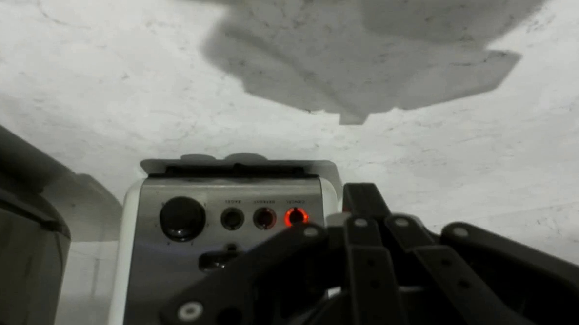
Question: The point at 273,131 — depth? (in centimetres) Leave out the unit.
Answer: 24.1

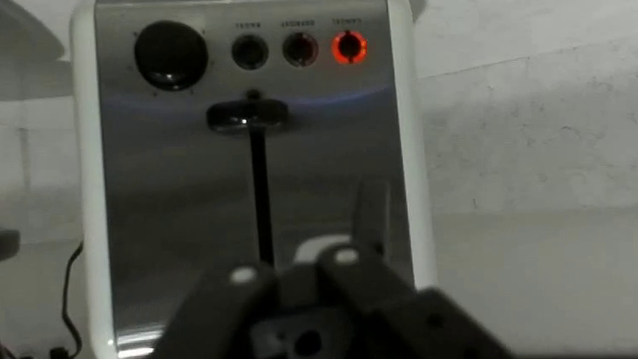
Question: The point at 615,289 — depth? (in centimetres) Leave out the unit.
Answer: 54.3

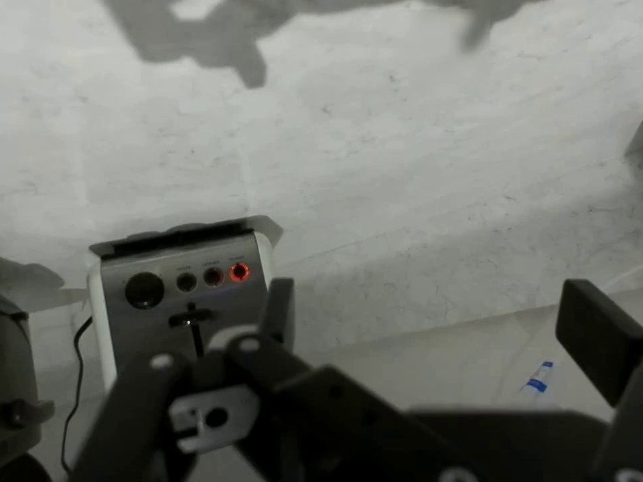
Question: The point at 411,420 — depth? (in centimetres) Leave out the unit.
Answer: 8.2

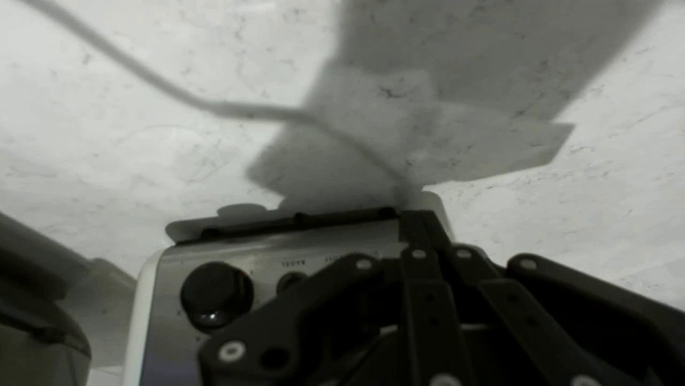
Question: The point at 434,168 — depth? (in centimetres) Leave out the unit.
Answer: 19.9

